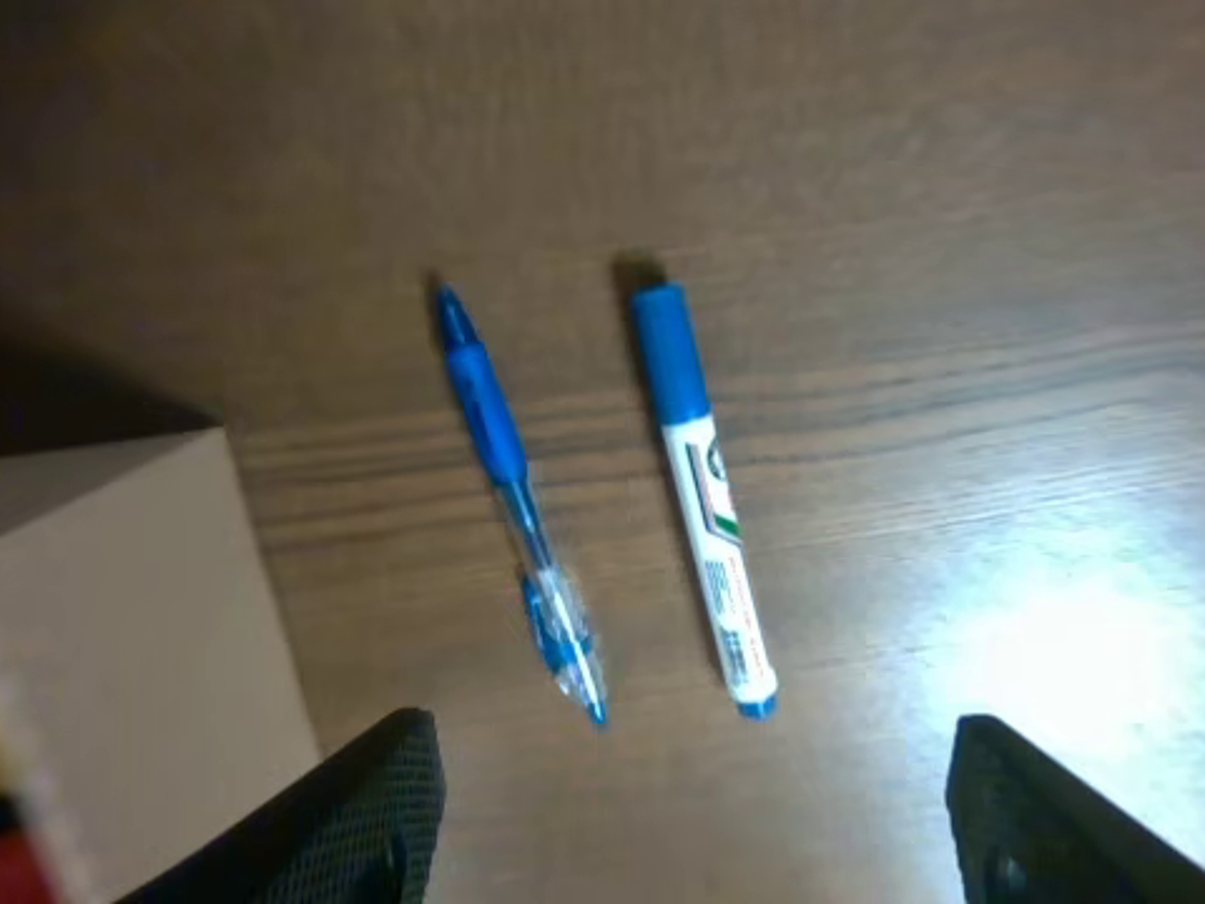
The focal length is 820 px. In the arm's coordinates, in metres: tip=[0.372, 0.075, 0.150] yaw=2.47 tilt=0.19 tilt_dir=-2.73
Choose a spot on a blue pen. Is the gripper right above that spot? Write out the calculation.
Blue pen: pixel (563, 636)
Where the gripper would land: (655, 440)
Error right in the image ≈ -0.029 m
Error up in the image ≈ -0.063 m
Image right, in the arm's axes = (cos(yaw), sin(yaw)) = (cos(2.47), sin(2.47)) = (-0.783, 0.622)
Image up, in the arm's axes = (-sin(yaw), cos(yaw)) = (-0.622, -0.783)
Move = error right × image right + error up × image up = -0.029 × (-0.783, 0.622) + (-0.063) × (-0.622, -0.783) = (0.062, 0.031) m
Goal = tip + move = (0.372, 0.075) + (0.062, 0.031) = (0.434, 0.106) m
Distance to move = √(0.062² + 0.031²) = 0.069 m
Lined up (within 0.02 m)? 0.069 ≥ 0.02, so no
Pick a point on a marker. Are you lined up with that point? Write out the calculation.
Marker: pixel (669, 350)
Where the gripper would land: (655, 440)
Error right in the image ≈ 0.004 m
Error up in the image ≈ 0.027 m
Image right, in the arm's axes = (cos(yaw), sin(yaw)) = (cos(2.47), sin(2.47)) = (-0.783, 0.622)
Image up, in the arm's axes = (-sin(yaw), cos(yaw)) = (-0.622, -0.783)
Move = error right × image right + error up × image up = 0.004 × (-0.783, 0.622) + 0.027 × (-0.622, -0.783) = (-0.020, -0.019) m
Goal = tip + move = (0.372, 0.075) + (-0.020, -0.019) = (0.352, 0.056) m
Distance to move = √((-0.020)² + (-0.019)²) = 0.028 m
Lined up (within 0.02 m)? 0.028 ≥ 0.02, so no
